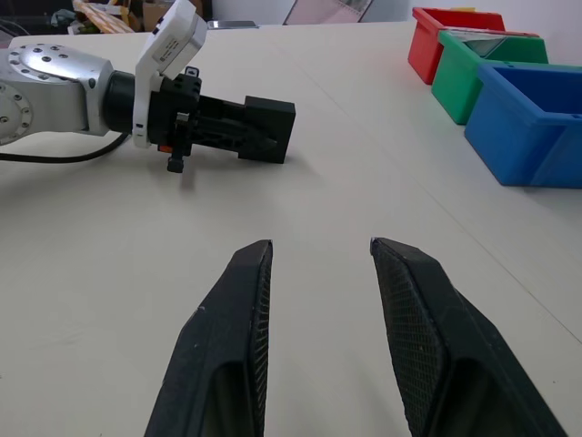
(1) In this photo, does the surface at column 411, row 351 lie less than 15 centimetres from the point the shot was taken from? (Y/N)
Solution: Y
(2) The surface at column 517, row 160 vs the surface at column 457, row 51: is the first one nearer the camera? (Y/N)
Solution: Y
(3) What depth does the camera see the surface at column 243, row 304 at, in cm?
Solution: 6.7 centimetres
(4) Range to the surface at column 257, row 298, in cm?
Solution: 6.8 centimetres
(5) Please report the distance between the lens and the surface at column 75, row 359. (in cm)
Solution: 19.3 centimetres
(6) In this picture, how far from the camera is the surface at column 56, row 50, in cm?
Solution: 27.4 centimetres
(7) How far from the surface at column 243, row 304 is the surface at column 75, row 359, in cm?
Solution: 17.7 centimetres
